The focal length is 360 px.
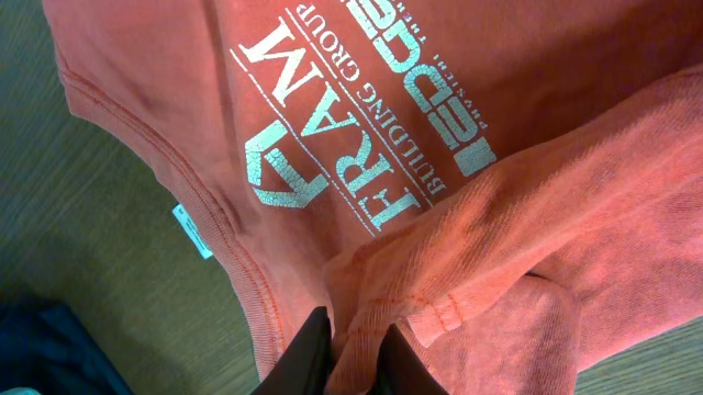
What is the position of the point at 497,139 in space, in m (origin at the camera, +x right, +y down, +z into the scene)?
(0.055, -0.023, 0.137)

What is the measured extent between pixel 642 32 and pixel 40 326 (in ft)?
1.17

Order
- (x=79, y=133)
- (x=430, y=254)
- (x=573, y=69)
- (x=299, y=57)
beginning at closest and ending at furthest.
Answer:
(x=430, y=254), (x=573, y=69), (x=299, y=57), (x=79, y=133)

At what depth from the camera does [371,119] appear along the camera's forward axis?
14.9cm

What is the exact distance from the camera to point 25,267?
0.836ft

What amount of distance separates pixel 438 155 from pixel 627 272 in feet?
0.27

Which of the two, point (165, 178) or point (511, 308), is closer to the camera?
point (511, 308)

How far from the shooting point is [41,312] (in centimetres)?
24.4

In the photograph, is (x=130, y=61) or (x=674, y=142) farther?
(x=130, y=61)

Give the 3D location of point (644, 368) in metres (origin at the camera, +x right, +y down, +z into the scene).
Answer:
(0.122, 0.071, 0.148)

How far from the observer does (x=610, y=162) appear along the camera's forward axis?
0.347 ft

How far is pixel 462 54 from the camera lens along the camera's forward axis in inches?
5.27

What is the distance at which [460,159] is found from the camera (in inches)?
5.64

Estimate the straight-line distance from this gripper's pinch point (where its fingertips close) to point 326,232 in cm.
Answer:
7.4

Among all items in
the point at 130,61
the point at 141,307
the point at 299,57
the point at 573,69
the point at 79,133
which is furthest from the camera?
the point at 141,307

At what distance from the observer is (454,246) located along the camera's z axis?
0.344ft

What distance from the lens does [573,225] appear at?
11.8 cm

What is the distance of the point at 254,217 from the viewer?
181mm

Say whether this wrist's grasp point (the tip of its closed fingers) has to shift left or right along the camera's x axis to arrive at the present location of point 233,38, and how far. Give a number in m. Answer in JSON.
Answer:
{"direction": "left", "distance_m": 0.047}

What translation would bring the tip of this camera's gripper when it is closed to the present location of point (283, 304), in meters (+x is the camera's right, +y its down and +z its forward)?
(-0.036, 0.023, 0.096)

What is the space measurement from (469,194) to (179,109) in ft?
0.48

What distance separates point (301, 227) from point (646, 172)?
5.07 inches

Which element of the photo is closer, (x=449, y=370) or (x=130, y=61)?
(x=449, y=370)

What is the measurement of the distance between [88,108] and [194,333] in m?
0.14

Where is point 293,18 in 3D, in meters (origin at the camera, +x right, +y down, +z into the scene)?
(-0.024, -0.074, 0.146)

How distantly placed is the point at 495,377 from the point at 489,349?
0.048 ft

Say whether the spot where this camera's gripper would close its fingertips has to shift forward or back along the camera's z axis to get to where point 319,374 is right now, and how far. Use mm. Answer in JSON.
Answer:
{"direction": "back", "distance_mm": 27}
